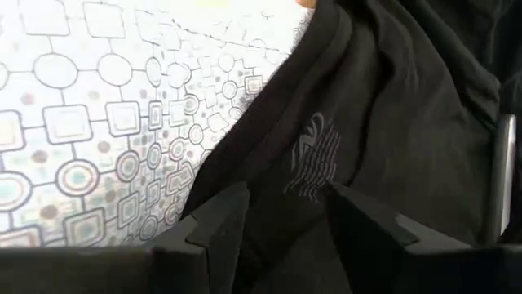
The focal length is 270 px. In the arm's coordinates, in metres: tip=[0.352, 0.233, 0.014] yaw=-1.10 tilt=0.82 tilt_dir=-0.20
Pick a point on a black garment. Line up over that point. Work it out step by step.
Black garment: pixel (370, 115)
Spot straight below the gripper: (271, 198)
Gap right in the picture ≈ 0.071 m
Gap up in the picture ≈ 0.054 m
Picture right, in the arm's axes = (cos(yaw), sin(yaw)) = (cos(-1.10), sin(-1.10)) = (0.454, -0.891)
Picture up, in the arm's axes = (-sin(yaw), cos(yaw)) = (0.891, 0.454)
Move = gap right * picture right + gap up * picture up = 0.071 * (0.454, -0.891) + 0.054 * (0.891, 0.454) = (0.080, -0.039) m
Target = tip + move = (0.352, 0.233) + (0.080, -0.039) = (0.432, 0.194) m
Distance to move = sqrt(0.080^2 + (-0.039)^2) = 0.089 m
Lined up already (within 0.02 m)? 0.089 >= 0.02, so no
